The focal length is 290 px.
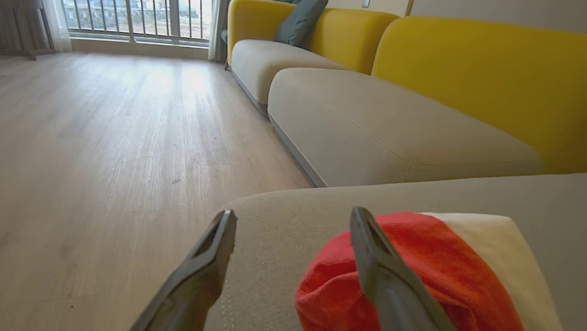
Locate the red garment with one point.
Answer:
[454,272]

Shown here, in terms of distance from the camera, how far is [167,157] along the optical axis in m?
1.221

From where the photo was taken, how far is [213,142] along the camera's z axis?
1.397 meters

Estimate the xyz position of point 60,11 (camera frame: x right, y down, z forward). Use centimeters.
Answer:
(-226.5, -150.2, 271.7)

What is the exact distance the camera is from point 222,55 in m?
3.361

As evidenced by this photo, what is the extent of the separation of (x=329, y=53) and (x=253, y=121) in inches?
30.75

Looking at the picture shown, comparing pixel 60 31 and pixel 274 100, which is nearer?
pixel 274 100

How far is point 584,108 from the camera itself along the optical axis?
74.7 centimetres

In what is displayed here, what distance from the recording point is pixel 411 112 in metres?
0.907

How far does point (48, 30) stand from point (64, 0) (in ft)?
1.537

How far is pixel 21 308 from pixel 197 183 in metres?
0.592

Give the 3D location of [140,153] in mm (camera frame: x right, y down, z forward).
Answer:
(-661, -53, 1232)

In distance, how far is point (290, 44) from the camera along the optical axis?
7.361 ft

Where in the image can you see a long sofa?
(384, 125)

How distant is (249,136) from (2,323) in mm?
1145

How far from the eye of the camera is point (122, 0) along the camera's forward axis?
3.049 metres

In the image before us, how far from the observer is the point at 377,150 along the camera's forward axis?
713mm

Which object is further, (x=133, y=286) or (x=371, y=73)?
(x=371, y=73)

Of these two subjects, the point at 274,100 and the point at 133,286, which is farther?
the point at 274,100
